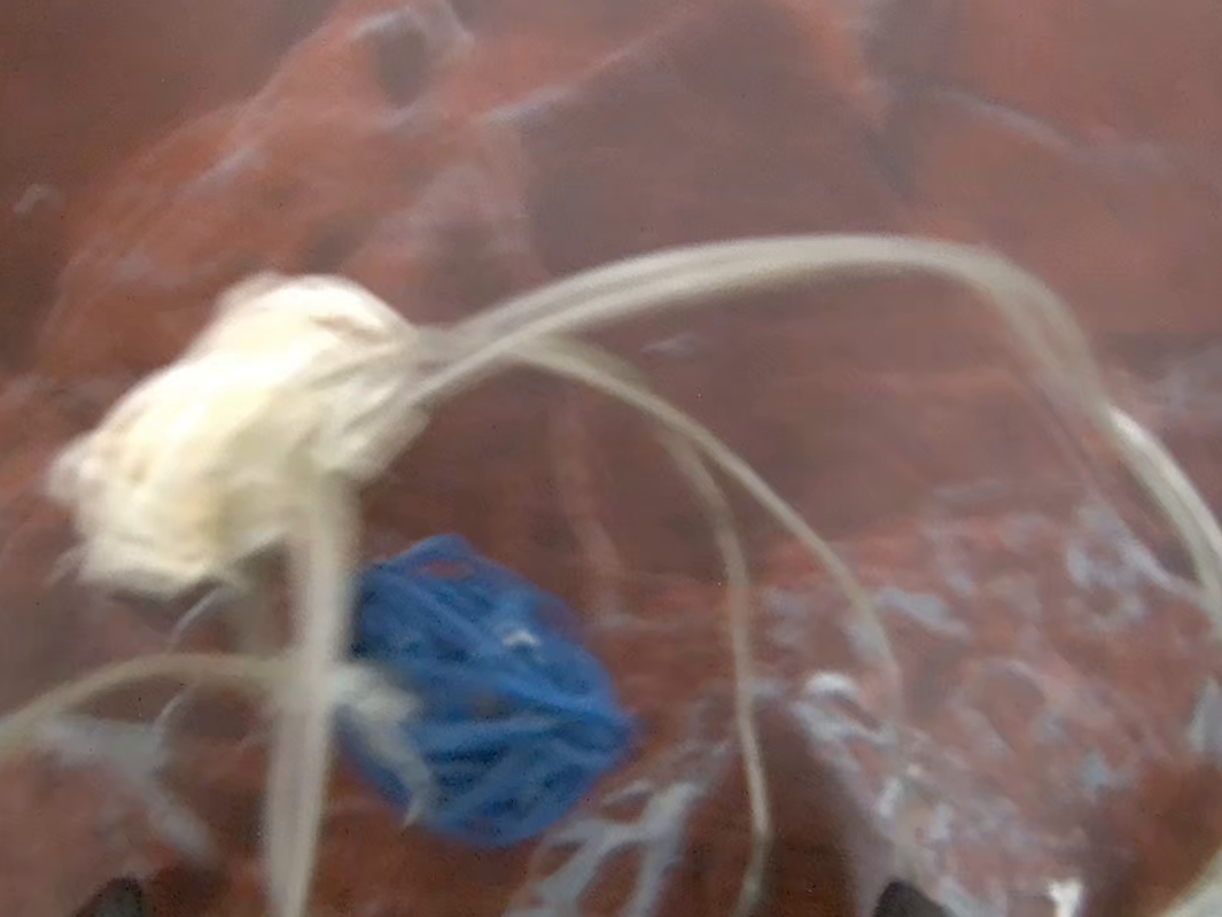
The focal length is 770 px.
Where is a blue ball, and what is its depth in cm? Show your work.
Pixel: (518, 729)
Edge pixels: (403, 725), (580, 641)
Size in the image = √((580 − 403)² + (725 − 641)²) = 196 px
Actual size ≈ 2.4 cm
Distance from the camera = focal length × actual size ÷ size in the image = 770 × 2.4 ÷ 196 = 9.4 cm
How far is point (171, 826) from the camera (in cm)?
9.7
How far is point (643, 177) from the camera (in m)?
0.100
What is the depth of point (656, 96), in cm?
10.0
